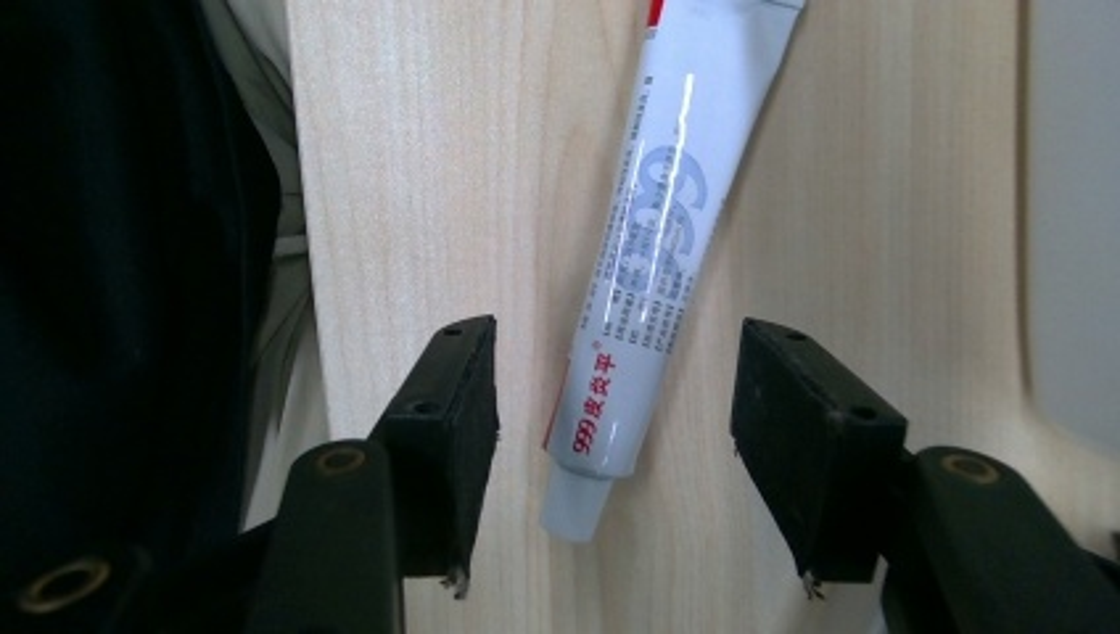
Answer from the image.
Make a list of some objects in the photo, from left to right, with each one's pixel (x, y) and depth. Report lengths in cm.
- black cloth: [141, 196], 18.7 cm
- white ointment tube: [706, 70], 12.5 cm
- white plastic object: [1073, 133], 12.6 cm

